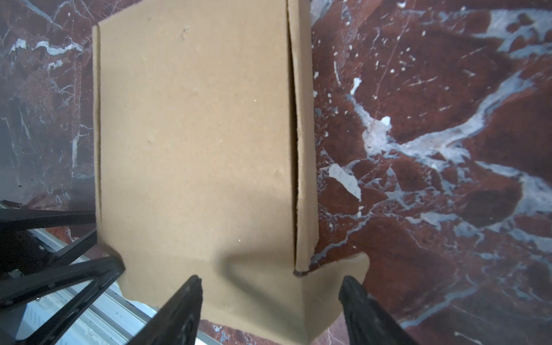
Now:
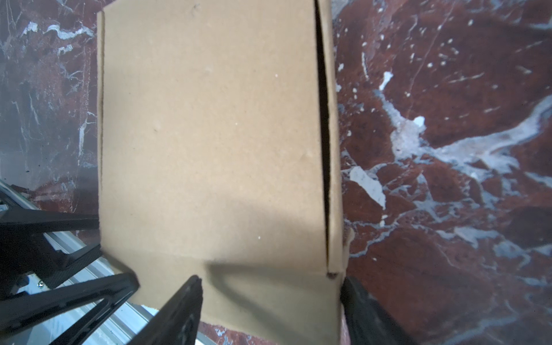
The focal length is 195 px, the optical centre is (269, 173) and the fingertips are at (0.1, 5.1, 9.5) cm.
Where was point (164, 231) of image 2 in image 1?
[158, 233]
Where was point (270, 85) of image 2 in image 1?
[249, 109]
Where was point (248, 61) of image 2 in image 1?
[231, 85]
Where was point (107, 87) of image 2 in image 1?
[104, 98]
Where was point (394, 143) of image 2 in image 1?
[365, 141]
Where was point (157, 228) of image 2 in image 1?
[152, 230]
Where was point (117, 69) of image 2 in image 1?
[113, 82]
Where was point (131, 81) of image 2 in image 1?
[126, 94]
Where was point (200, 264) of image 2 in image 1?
[190, 262]
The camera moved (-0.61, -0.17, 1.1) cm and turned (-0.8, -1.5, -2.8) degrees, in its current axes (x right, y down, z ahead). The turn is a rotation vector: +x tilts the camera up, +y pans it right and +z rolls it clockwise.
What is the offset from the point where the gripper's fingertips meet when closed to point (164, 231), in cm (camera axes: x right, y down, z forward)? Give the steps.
Match in image 1: (158, 233)
Lens distortion: small
Without the rotation = (158, 233) rotated by (0.8, 1.5, 2.8) degrees = (162, 224)
Parallax in y = 224 - 231 = -7 px, too small to triangulate
Depth by eye ≈ 11.5 cm
Right of the camera ≈ -6.2 cm
Down from the camera ≈ 3.2 cm
Offset = (right, down, depth) - fingertips = (-6.2, 3.2, 11.5) - (0.1, 5.1, 9.5) = (-6.3, -1.9, 2.0) cm
Between the fingers? no
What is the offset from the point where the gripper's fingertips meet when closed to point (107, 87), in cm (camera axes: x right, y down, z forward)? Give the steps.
Match in image 1: (104, 98)
Lens distortion: small
Without the rotation = (104, 98) rotated by (0.8, 1.5, 2.8) degrees = (115, 89)
Parallax in x = 115 - 107 = 8 px, too small to triangulate
Depth by eye ≈ 13.2 cm
Right of the camera ≈ -11.0 cm
Down from the camera ≈ -5.5 cm
Offset = (right, down, depth) - fingertips = (-11.0, -5.5, 13.2) - (0.1, 5.1, 9.5) = (-11.1, -10.6, 3.7) cm
Between the fingers? no
